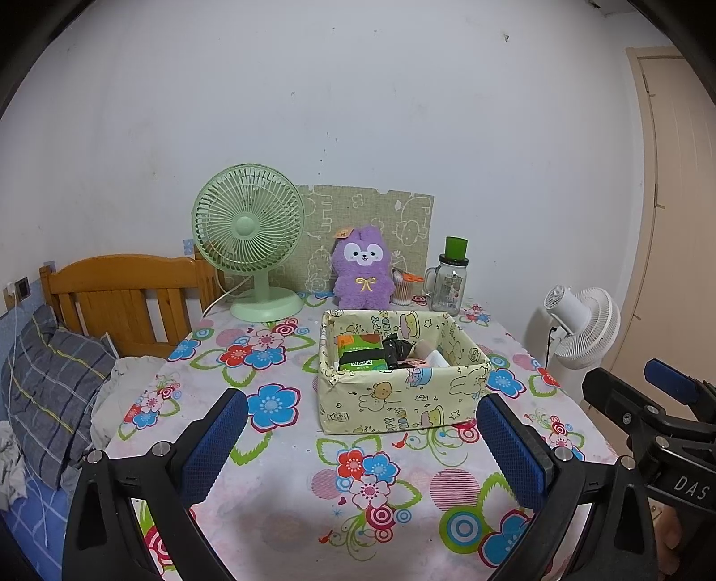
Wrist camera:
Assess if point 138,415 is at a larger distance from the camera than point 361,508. Yes
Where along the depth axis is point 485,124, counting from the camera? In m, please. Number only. 0.590
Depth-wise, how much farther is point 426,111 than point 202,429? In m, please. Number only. 0.495
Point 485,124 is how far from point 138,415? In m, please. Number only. 1.008
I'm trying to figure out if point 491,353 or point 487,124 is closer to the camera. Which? point 491,353
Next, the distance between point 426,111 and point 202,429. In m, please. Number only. 0.792
